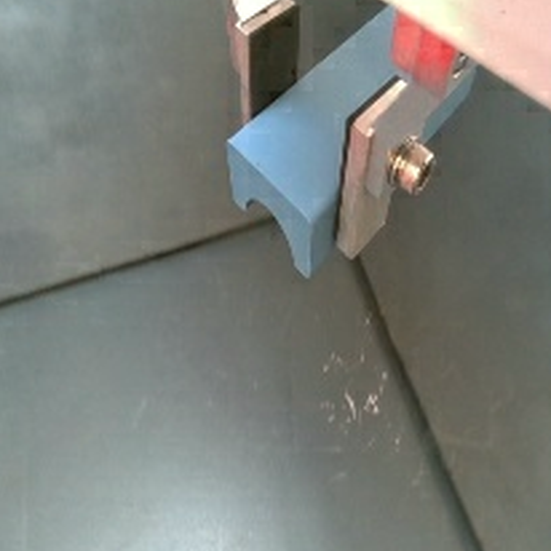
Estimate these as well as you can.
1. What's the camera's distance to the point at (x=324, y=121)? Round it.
14cm
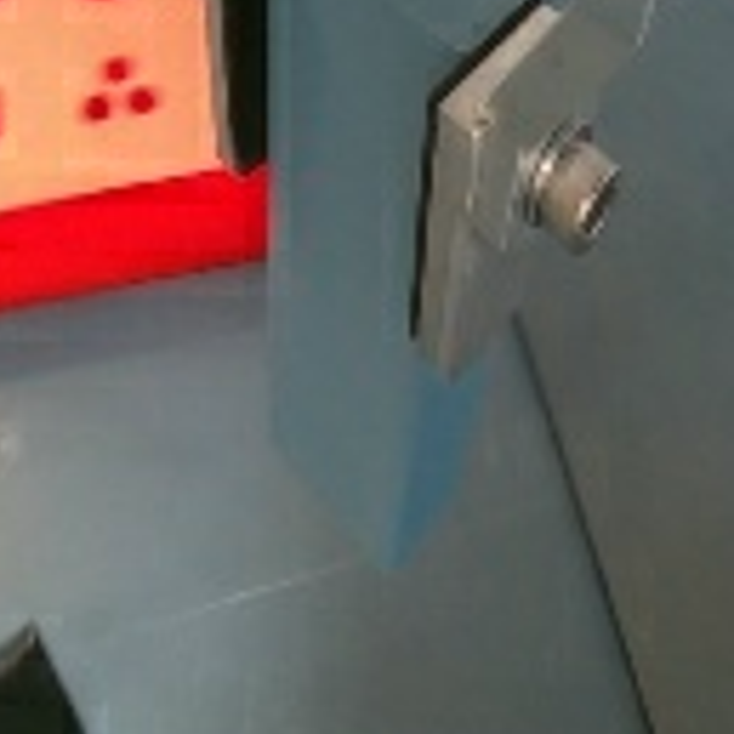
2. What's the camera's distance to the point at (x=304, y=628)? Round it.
35cm
